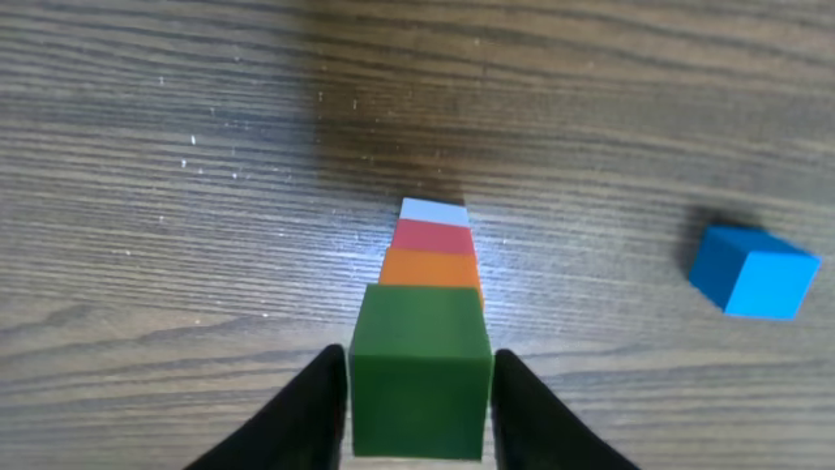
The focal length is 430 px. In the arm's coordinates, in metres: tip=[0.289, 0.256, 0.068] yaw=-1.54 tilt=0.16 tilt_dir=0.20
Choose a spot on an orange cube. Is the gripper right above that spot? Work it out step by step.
Orange cube: pixel (433, 269)
Going straight down, the gripper lands at: (416, 370)
Offset right in the image ≈ 0.003 m
Offset up in the image ≈ 0.016 m
Image right, in the arm's axes = (cos(yaw), sin(yaw)) = (cos(-1.54), sin(-1.54)) = (0.031, -1.000)
Image up, in the arm's axes = (-sin(yaw), cos(yaw)) = (1.000, 0.031)
Move = offset right × image right + offset up × image up = 0.003 × (0.031, -1.000) + 0.016 × (1.000, 0.031) = (0.016, -0.003) m
New position = tip + move = (0.289, 0.256) + (0.016, -0.003) = (0.305, 0.253) m
Length of the move = √(0.016² + (-0.003)²) = 0.016 m
Lined up (within 0.02 m)? 0.016 < 0.02, so yes
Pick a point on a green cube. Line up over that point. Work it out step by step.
Green cube: pixel (420, 372)
Going straight down, the gripper lands at: (416, 370)
Offset right in the image ≈ 0.001 m
Offset up in the image ≈ 0.011 m
Image right, in the arm's axes = (cos(yaw), sin(yaw)) = (cos(-1.54), sin(-1.54)) = (0.031, -1.000)
Image up, in the arm's axes = (-sin(yaw), cos(yaw)) = (1.000, 0.031)
Move = offset right × image right + offset up × image up = 0.001 × (0.031, -1.000) + 0.011 × (1.000, 0.031) = (0.011, -0.001) m
New position = tip + move = (0.289, 0.256) + (0.011, -0.001) = (0.300, 0.255) m
Length of the move = √(0.011² + (-0.001)²) = 0.011 m
Lined up before moving (within 0.02 m)? 0.011 < 0.02, so yes
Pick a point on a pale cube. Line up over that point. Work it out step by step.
Pale cube: pixel (433, 210)
Going straight down, the gripper lands at: (416, 370)
Offset right in the image ≈ 0.004 m
Offset up in the image ≈ 0.018 m
Image right, in the arm's axes = (cos(yaw), sin(yaw)) = (cos(-1.54), sin(-1.54)) = (0.031, -1.000)
Image up, in the arm's axes = (-sin(yaw), cos(yaw)) = (1.000, 0.031)
Move = offset right × image right + offset up × image up = 0.004 × (0.031, -1.000) + 0.018 × (1.000, 0.031) = (0.018, -0.003) m
New position = tip + move = (0.289, 0.256) + (0.018, -0.003) = (0.307, 0.253) m
Length of the move = √(0.018² + (-0.003)²) = 0.018 m
Lined up before moving (within 0.02 m)? 0.018 < 0.02, so yes
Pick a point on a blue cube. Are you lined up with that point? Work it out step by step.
Blue cube: pixel (754, 272)
Going straight down, the gripper lands at: (416, 370)
Offset right in the image ≈ 0.119 m
Offset up in the image ≈ 0.002 m
Image right, in the arm's axes = (cos(yaw), sin(yaw)) = (cos(-1.54), sin(-1.54)) = (0.031, -1.000)
Image up, in the arm's axes = (-sin(yaw), cos(yaw)) = (1.000, 0.031)
Move = offset right × image right + offset up × image up = 0.119 × (0.031, -1.000) + 0.002 × (1.000, 0.031) = (0.006, -0.119) m
New position = tip + move = (0.289, 0.256) + (0.006, -0.119) = (0.295, 0.137) m
Length of the move = √(0.006² + (-0.119)²) = 0.119 m
Lined up (within 0.02 m)? 0.119 ≥ 0.02, so no
